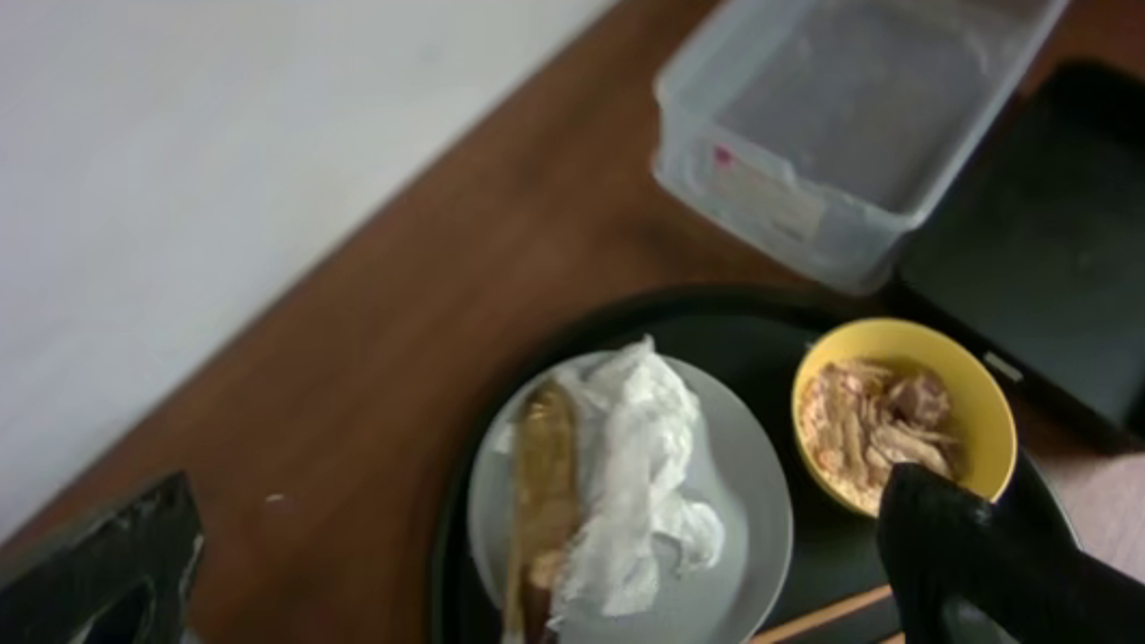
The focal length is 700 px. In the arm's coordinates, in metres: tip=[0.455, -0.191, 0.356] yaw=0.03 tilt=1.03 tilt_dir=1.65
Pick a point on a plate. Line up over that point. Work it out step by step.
Plate: at (711, 608)
Where the gripper would land: below the picture
Gap right in the picture ≈ 0.065 m
Gap up in the picture ≈ 0.023 m
Picture right, in the arm's axes = (cos(yaw), sin(yaw)) = (cos(0.03), sin(0.03)) = (1.000, 0.030)
Picture up, in the arm's axes = (-sin(yaw), cos(yaw)) = (-0.030, 1.000)
Move = gap right * picture right + gap up * picture up = 0.065 * (1.000, 0.030) + 0.023 * (-0.030, 1.000) = (0.064, 0.025) m
Goal = tip + move = (0.455, -0.191) + (0.064, 0.025) = (0.519, -0.166) m
Distance to move = sqrt(0.064^2 + 0.025^2) = 0.069 m
Already lined up (within 0.02 m)? 0.069 >= 0.02, so no
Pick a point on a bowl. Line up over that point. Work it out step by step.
Bowl: at (880, 338)
Where the gripper would land: below the picture
Gap right in the picture ≈ 0.182 m
Gap up in the picture ≈ 0.169 m
Picture right, in the arm's axes = (cos(yaw), sin(yaw)) = (cos(0.03), sin(0.03)) = (1.000, 0.030)
Picture up, in the arm's axes = (-sin(yaw), cos(yaw)) = (-0.030, 1.000)
Move = gap right * picture right + gap up * picture up = 0.182 * (1.000, 0.030) + 0.169 * (-0.030, 1.000) = (0.177, 0.174) m
Goal = tip + move = (0.455, -0.191) + (0.177, 0.174) = (0.632, -0.017) m
Distance to move = sqrt(0.177^2 + 0.174^2) = 0.248 m
Already lined up (within 0.02 m)? 0.248 >= 0.02, so no
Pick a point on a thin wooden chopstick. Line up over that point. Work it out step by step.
Thin wooden chopstick: at (867, 599)
Where the gripper would land: below the picture
Gap right in the picture ≈ 0.152 m
Gap up in the picture ≈ 0.026 m
Picture right, in the arm's axes = (cos(yaw), sin(yaw)) = (cos(0.03), sin(0.03)) = (1.000, 0.030)
Picture up, in the arm's axes = (-sin(yaw), cos(yaw)) = (-0.030, 1.000)
Move = gap right * picture right + gap up * picture up = 0.152 * (1.000, 0.030) + 0.026 * (-0.030, 1.000) = (0.151, 0.031) m
Goal = tip + move = (0.455, -0.191) + (0.151, 0.031) = (0.606, -0.160) m
Distance to move = sqrt(0.151^2 + 0.031^2) = 0.154 m
Already lined up (within 0.02 m)? 0.154 >= 0.02, so no
